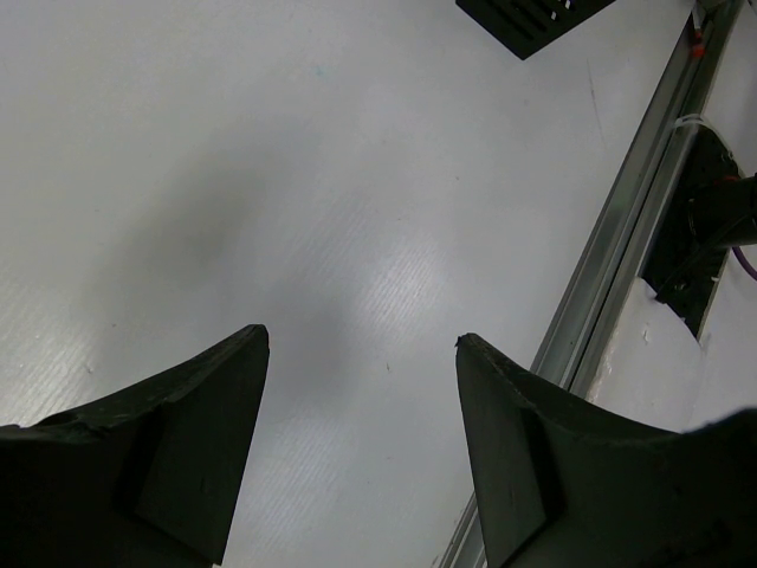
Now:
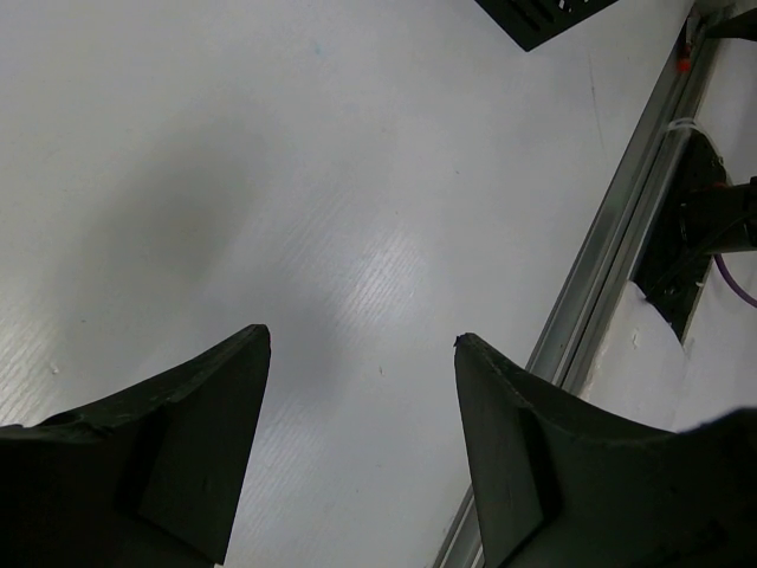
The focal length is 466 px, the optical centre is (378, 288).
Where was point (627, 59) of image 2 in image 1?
[628, 60]
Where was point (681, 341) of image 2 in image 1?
[697, 336]
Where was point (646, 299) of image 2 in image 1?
[656, 297]
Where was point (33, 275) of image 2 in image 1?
[70, 285]
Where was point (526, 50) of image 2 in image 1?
[522, 58]
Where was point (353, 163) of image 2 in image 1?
[356, 174]
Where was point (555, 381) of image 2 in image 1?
[565, 378]
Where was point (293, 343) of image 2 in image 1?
[304, 343]
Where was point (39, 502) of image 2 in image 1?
on the gripper
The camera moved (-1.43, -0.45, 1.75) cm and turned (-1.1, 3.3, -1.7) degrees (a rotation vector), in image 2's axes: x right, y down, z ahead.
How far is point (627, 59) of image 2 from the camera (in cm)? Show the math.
In image 1: (628, 60)
Lens distortion: small
Corrected for the turn = (628, 60) rotated by (1.1, -3.3, 1.7) degrees = (603, 63)
Disparity in x = 603 - 627 = -24 px
Pixels from centre = 603 - 378 = 225 px
Depth = (focal length * move right - pixels from centre * move ahead) / disparity = (466 * (-1.43) - 225 * 1.75) / (-24) = (-666.38 - 393.75) / (-24) = -1060.13 / (-24) = 44.2 cm
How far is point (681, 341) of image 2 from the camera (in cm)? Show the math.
In image 1: (697, 336)
Lens distortion: small
Corrected for the turn = (697, 336) rotated by (1.1, -3.3, 1.7) degrees = (657, 334)
Disparity in x = 657 - 681 = -24 px
Pixels from centre = 657 - 378 = 279 px
Depth = (focal length * move right - pixels from centre * move ahead) / disparity = (466 * (-1.43) - 279 * 1.75) / (-24) = (-666.38 - 488.25) / (-24) = -1154.63 / (-24) = 48.1 cm
